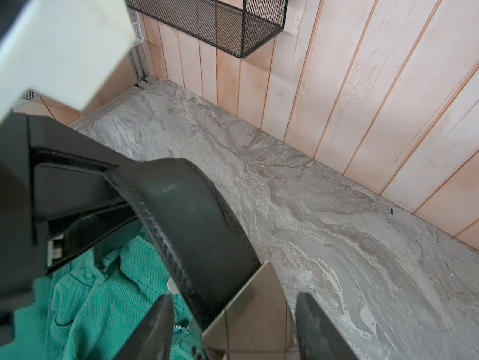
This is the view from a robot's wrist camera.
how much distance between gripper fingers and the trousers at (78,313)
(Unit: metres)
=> That's about 0.362 metres.
